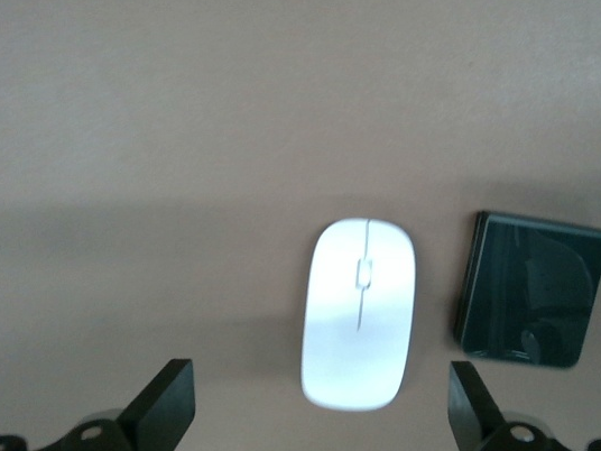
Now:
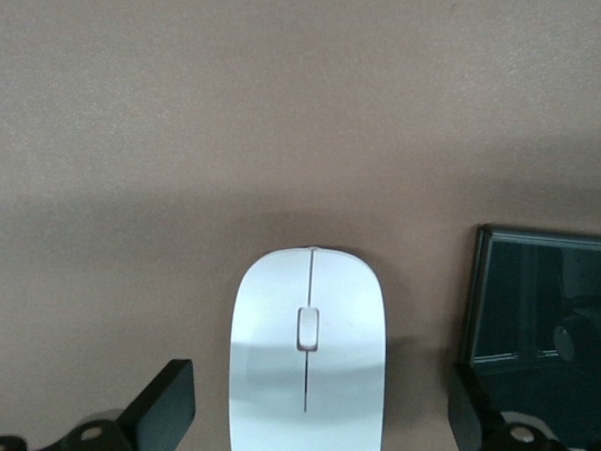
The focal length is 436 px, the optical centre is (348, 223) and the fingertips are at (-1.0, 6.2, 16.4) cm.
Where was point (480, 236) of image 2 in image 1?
[479, 219]
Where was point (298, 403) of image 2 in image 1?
[354, 325]
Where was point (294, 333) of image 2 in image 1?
[354, 277]
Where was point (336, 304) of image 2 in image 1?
[384, 258]
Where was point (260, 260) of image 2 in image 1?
[331, 226]
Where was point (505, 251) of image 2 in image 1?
[496, 229]
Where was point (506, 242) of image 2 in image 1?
[497, 223]
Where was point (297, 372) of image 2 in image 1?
[354, 305]
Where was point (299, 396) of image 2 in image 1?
[355, 321]
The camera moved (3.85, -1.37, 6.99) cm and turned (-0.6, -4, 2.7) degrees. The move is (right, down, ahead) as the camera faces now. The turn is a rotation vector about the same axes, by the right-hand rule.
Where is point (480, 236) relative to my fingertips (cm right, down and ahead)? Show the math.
Same point in image 1: (479, 219)
Lens distortion: small
Corrected for the turn = (479, 219) rotated by (0.6, 4, -2.7) degrees = (513, 207)
Shift in x = 513 - 480 = 33 px
Pixels from centre = 513 - 348 = 165 px
Depth = (focal length * move right - pixels from centre * move ahead) / shift = (436 * 3.85 - 165 * 6.99) / 33 = (1678.6 - 1153.35) / 33 = 525.25 / 33 = 15.9 cm
Right of the camera = (x - centre x) * depth / focal length = (480 - 348) * 15.9 / 436 = 4.8 cm
Down from the camera = (y - centre y) * depth / focal length = (236 - 223) * 15.9 / 436 = 0.5 cm
From the fingertips = (right, down, depth) - fingertips = (4.8, 0.5, 15.9) - (-1.0, 6.2, 16.4) = (5.8, -5.7, -0.5) cm
Between the fingers? no
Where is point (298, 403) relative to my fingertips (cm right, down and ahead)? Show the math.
Same point in image 1: (354, 325)
Lens distortion: small
Corrected for the turn = (354, 325) rotated by (0.6, 4, -2.7) degrees = (389, 319)
Shift in x = 389 - 298 = 91 px
Pixels from centre = 389 - 348 = 41 px
Depth = (focal length * move right - pixels from centre * move ahead) / shift = (436 * 3.85 - 41 * 6.99) / 91 = (1678.6 - 286.59) / 91 = 1392.01 / 91 = 15.3 cm
Right of the camera = (x - centre x) * depth / focal length = (298 - 348) * 15.3 / 436 = -1.8 cm
Down from the camera = (y - centre y) * depth / focal length = (403 - 223) * 15.3 / 436 = 6.3 cm
From the fingertips = (right, down, depth) - fingertips = (-1.8, 6.3, 15.3) - (-1.0, 6.2, 16.4) = (-0.8, 0.1, -1.1) cm
Between the fingers? yes
